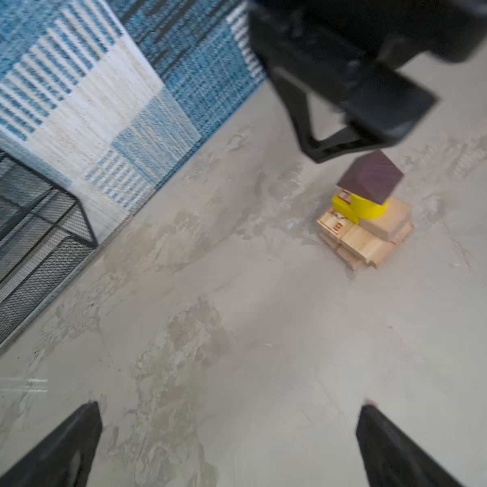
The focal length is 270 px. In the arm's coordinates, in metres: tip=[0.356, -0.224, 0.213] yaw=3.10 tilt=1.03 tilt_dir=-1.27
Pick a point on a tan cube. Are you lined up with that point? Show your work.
Tan cube: pixel (386, 225)
Spot straight below the gripper: (329, 386)
Error right in the image ≈ 0.075 m
Error up in the image ≈ 0.113 m
Image right, in the arm's axes = (cos(yaw), sin(yaw)) = (cos(3.10), sin(3.10)) = (-0.999, 0.042)
Image up, in the arm's axes = (-sin(yaw), cos(yaw)) = (-0.042, -0.999)
Move = error right × image right + error up × image up = 0.075 × (-0.999, 0.042) + 0.113 × (-0.042, -0.999) = (-0.080, -0.110) m
Goal = tip + move = (0.356, -0.224) + (-0.080, -0.110) = (0.276, -0.334) m
Distance to move = √((-0.080)² + (-0.110)²) = 0.136 m
Lined up (within 0.02 m)? 0.136 ≥ 0.02, so no
